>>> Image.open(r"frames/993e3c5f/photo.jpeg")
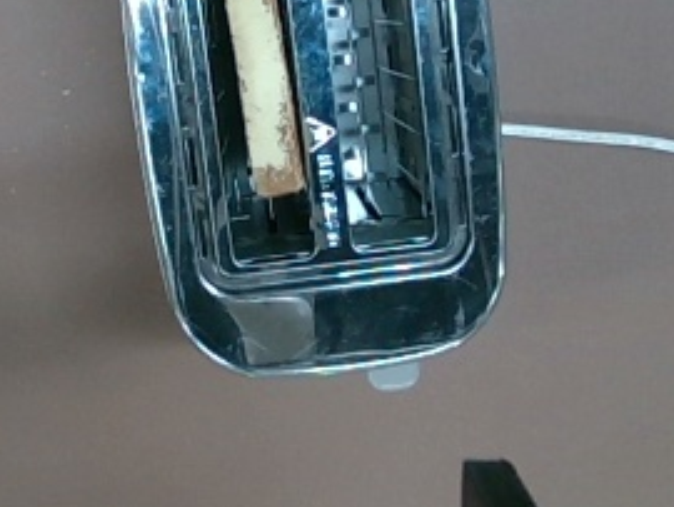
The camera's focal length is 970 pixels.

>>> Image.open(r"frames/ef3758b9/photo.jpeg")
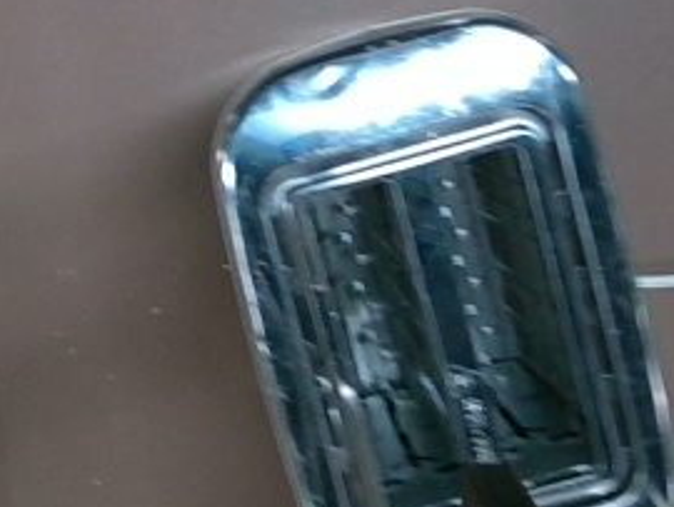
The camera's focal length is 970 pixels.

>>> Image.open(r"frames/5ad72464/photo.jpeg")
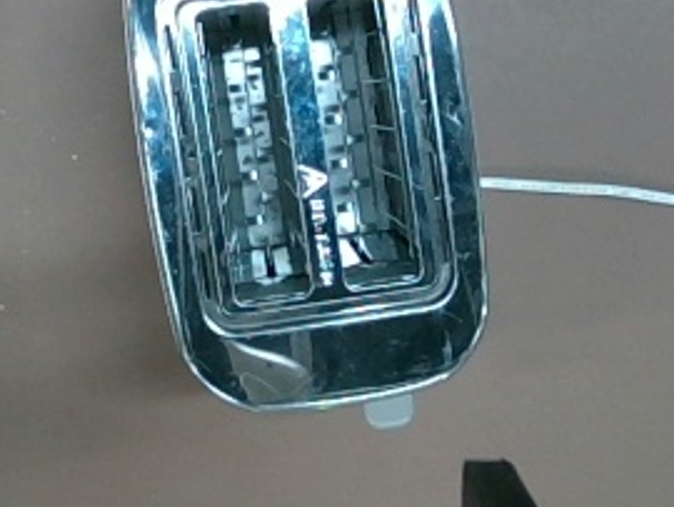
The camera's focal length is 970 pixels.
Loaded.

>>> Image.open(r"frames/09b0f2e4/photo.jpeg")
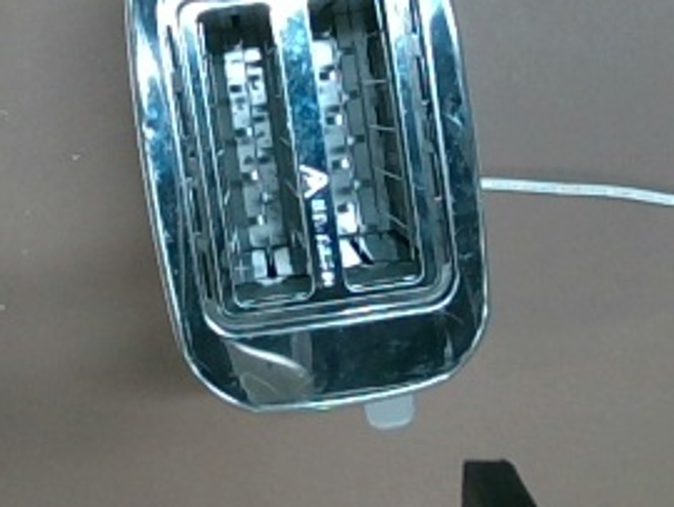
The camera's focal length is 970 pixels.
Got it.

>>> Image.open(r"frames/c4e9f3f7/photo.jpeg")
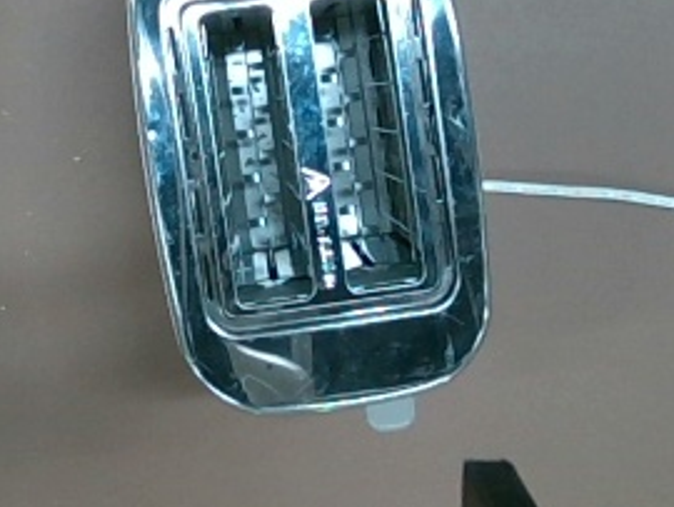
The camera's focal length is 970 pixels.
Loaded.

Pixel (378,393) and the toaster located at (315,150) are 11.8 cm apart.
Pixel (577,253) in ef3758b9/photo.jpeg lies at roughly 40.4 cm from the camera.
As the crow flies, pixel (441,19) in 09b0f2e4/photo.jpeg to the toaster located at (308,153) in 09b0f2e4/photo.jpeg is 8.8 cm.
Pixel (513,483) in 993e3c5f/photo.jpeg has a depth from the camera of 14.6 cm.
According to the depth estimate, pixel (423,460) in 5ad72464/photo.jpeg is 66.8 cm from the camera.
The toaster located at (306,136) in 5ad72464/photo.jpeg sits 44.4 cm from the camera.
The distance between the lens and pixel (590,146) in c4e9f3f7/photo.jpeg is 64.6 cm.
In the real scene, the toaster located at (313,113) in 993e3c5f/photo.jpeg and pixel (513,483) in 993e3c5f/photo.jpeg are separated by 27.8 cm, point to point.
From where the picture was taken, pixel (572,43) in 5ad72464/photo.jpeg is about 63.5 cm away.
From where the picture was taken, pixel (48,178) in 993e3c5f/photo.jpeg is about 58.3 cm away.
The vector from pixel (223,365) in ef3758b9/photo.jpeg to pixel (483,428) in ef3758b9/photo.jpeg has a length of 21.2 cm.
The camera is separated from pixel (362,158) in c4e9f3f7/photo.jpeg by 51.1 cm.
